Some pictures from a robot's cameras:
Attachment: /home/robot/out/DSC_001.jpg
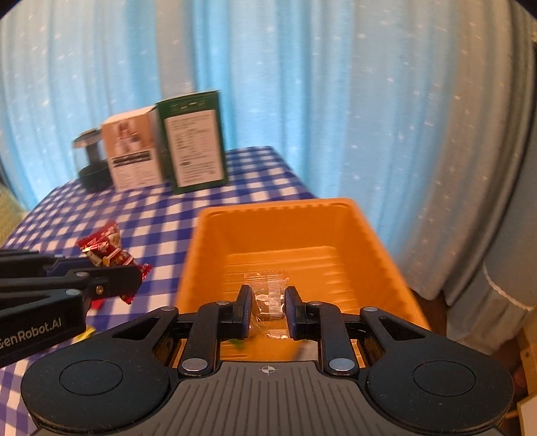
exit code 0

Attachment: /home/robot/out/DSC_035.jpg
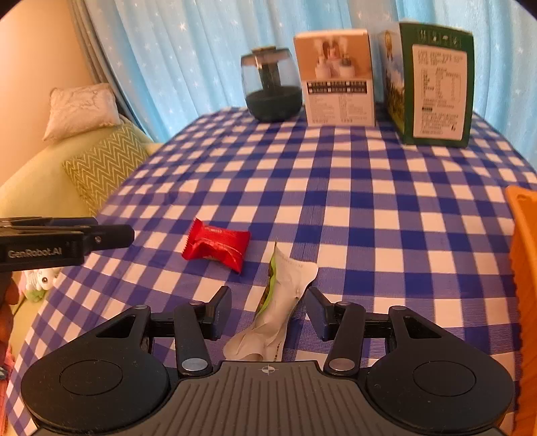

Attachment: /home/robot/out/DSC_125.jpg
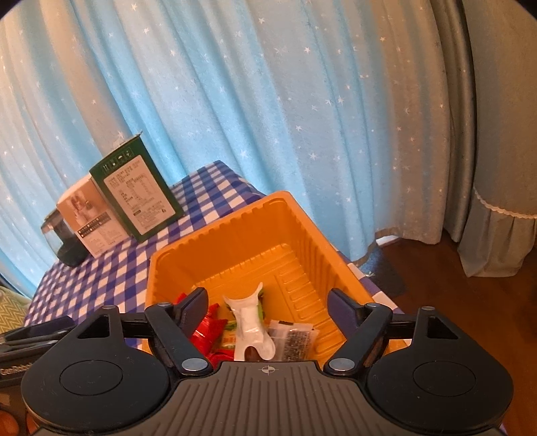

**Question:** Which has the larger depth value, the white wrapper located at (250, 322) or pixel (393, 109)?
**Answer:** Pixel (393, 109)

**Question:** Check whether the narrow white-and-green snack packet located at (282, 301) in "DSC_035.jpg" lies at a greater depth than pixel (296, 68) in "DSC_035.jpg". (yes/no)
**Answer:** No

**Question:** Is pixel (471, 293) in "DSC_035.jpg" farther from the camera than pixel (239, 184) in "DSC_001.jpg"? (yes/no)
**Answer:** No

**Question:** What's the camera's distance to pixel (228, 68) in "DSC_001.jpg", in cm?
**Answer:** 66.8cm

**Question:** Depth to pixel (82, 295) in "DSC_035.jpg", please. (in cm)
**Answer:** 27.0cm

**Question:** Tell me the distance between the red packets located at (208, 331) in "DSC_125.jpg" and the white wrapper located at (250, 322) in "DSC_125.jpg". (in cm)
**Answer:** 4.8cm

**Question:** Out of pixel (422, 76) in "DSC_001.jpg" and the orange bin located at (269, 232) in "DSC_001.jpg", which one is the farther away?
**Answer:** Pixel (422, 76) in "DSC_001.jpg"

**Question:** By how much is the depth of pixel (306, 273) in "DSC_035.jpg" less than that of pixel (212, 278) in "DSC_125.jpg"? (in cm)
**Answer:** 13.0cm

